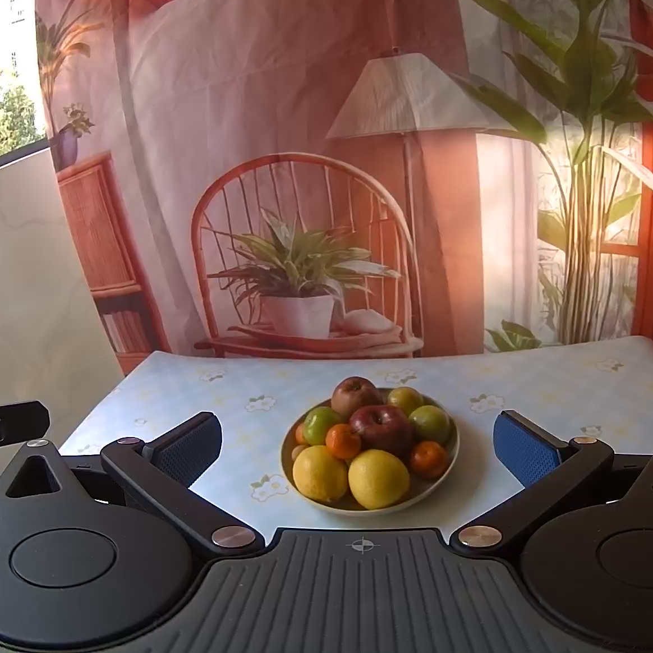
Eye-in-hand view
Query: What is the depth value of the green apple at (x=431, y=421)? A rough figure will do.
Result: 429mm.
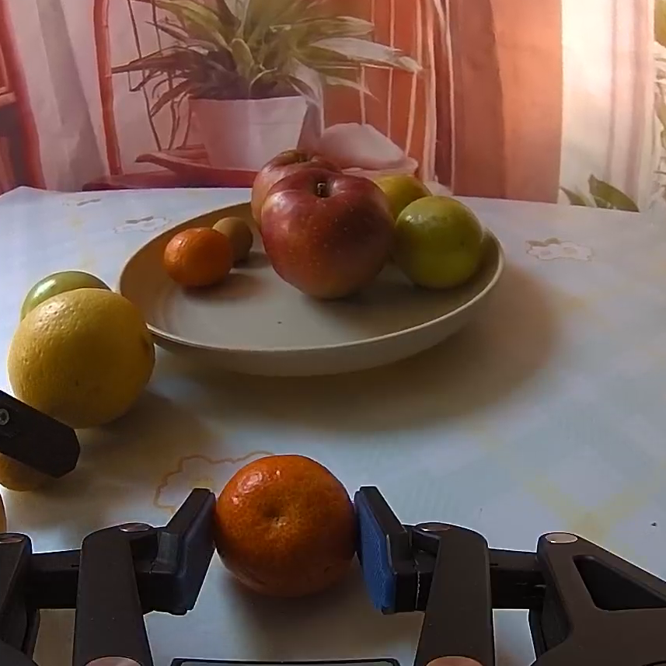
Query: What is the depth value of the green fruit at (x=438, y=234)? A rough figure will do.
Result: 267mm.
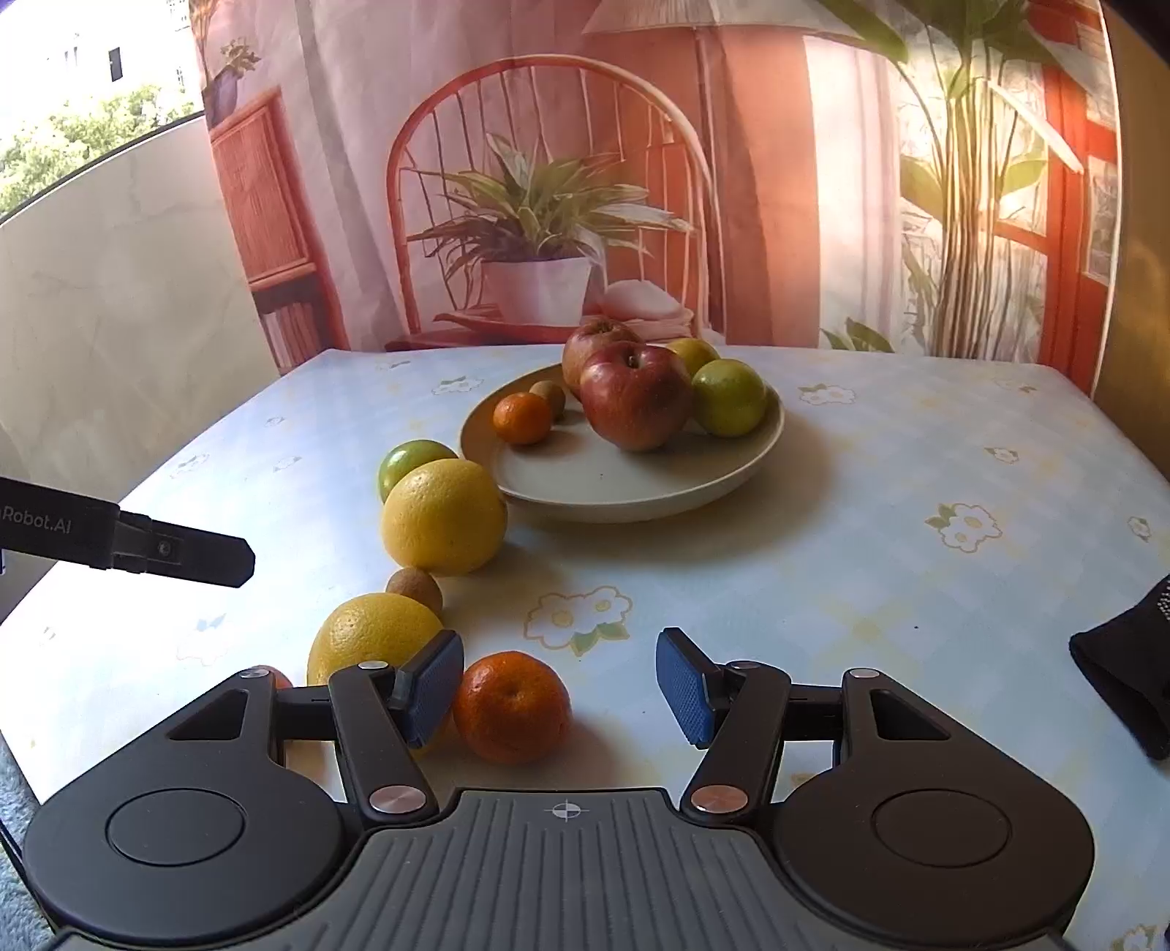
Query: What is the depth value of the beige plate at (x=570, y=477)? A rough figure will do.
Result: 312mm.
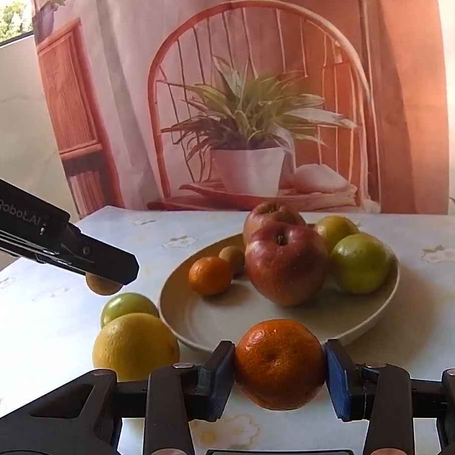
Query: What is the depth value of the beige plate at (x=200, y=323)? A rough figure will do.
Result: 295mm.
